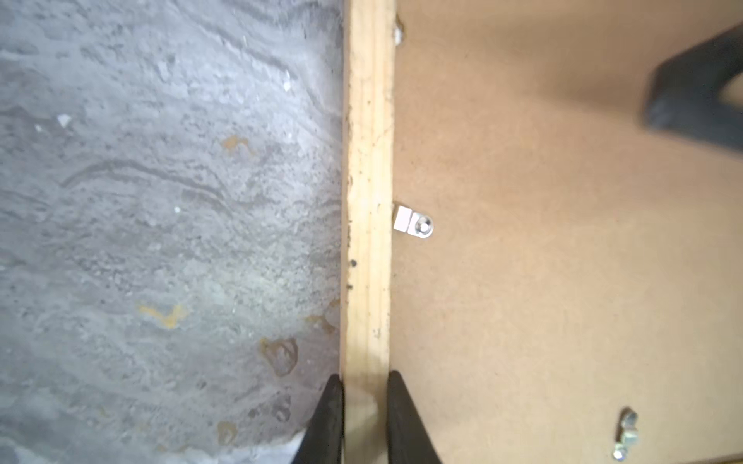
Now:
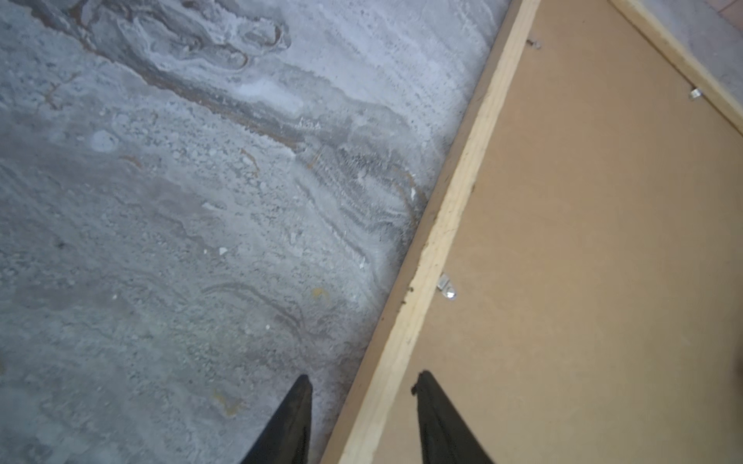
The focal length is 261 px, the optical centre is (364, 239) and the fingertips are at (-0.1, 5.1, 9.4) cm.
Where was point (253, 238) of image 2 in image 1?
[101, 88]
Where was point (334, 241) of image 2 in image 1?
[231, 58]
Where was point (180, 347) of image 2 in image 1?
[69, 264]
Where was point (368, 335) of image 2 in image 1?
[327, 184]
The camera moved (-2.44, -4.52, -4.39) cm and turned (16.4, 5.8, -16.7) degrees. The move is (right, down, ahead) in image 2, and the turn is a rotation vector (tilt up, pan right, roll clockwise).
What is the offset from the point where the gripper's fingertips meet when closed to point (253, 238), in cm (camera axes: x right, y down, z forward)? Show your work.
Same point in image 1: (101, 88)
Lens distortion: small
Corrected for the turn = (101, 88) rotated by (-16.4, -5.8, 16.7) degrees = (133, 100)
Disparity in y = 100 - 238 = -138 px
Pixels from centre = 100 - 239 = -139 px
Depth = (focal length * move down - pixels from centre * move ahead) / disparity = (261 * (-4.52) - (-139) * (-4.39)) / (-138) = (-1179.72 - 610.21) / (-138) = -1789.93 / (-138) = 13.0 cm
Right of the camera = (x - centre x) * depth / focal length = (253 - 364) * 13.0 / 261 = -5.5 cm
Down from the camera = (y - centre y) * depth / focal length = (238 - 239) * 13.0 / 261 = 0.0 cm
From the fingertips = (right, down, depth) - fingertips = (-5.5, 0.0, 13.0) - (-0.1, 5.1, 9.4) = (-5.4, -5.1, 3.6) cm
Would closing now pinch that exact spot? no
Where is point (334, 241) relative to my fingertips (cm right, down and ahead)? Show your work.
Same point in image 1: (231, 58)
Lens distortion: small
Corrected for the turn = (231, 58) rotated by (-16.4, -5.8, 16.7) degrees = (263, 118)
Disparity in y = 118 - 241 = -123 px
Pixels from centre = 118 - 239 = -121 px
Depth = (focal length * move down - pixels from centre * move ahead) / disparity = (261 * (-4.52) - (-121) * (-4.39)) / (-123) = (-1179.72 - 531.19) / (-123) = -1710.91 / (-123) = 13.9 cm
Right of the camera = (x - centre x) * depth / focal length = (334 - 364) * 13.9 / 261 = -1.6 cm
Down from the camera = (y - centre y) * depth / focal length = (241 - 239) * 13.9 / 261 = 0.1 cm
From the fingertips = (right, down, depth) - fingertips = (-1.6, 0.1, 13.9) - (-0.1, 5.1, 9.4) = (-1.5, -5.0, 4.5) cm
Would closing now pinch that exact spot? no
